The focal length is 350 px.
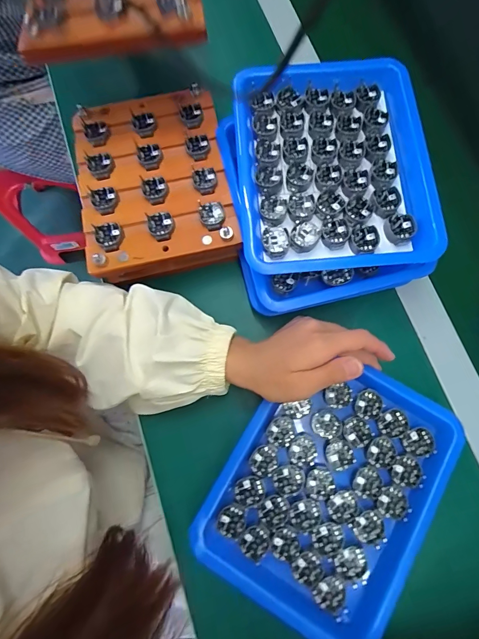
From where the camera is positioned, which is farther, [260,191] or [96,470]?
[96,470]

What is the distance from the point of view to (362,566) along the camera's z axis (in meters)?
0.314

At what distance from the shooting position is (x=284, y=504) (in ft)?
1.083

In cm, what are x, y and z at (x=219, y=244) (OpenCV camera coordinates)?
(-1.8, -7.2, 33.8)

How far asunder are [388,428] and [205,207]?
0.909 ft

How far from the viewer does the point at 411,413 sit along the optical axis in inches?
13.12

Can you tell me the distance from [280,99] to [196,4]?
0.347ft

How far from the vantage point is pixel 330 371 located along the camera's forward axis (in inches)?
11.37

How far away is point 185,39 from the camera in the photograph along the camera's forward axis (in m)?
0.284

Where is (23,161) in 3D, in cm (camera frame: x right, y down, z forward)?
(-39.2, -29.0, 66.2)

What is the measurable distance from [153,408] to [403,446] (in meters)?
0.238

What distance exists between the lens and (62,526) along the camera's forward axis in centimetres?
28.3

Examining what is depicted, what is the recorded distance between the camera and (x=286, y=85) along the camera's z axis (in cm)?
34.0

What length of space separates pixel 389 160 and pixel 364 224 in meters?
0.074

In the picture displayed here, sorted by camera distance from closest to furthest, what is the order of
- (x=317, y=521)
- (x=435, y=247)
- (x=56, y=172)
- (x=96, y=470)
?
(x=435, y=247) → (x=317, y=521) → (x=96, y=470) → (x=56, y=172)

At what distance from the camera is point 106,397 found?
1.083 feet

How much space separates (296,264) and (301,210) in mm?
61

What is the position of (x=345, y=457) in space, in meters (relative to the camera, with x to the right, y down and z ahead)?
(0.100, 0.128, 0.332)

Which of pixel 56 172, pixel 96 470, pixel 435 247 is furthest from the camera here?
pixel 56 172

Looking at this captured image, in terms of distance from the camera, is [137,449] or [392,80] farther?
[137,449]

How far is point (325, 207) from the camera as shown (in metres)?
0.320

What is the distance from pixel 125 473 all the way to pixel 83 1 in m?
0.496
